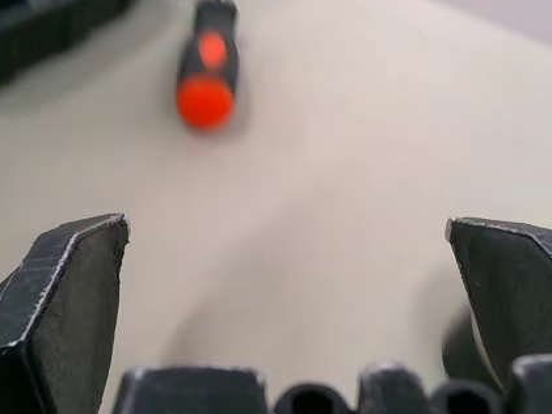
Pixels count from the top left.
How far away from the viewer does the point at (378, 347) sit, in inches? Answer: 6.2
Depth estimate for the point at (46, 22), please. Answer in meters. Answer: 0.198
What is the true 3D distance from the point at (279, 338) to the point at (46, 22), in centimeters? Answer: 15.0
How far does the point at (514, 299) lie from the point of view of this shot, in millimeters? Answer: 82
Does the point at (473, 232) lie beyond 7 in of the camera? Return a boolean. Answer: False
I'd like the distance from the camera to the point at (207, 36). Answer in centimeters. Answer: 22.6
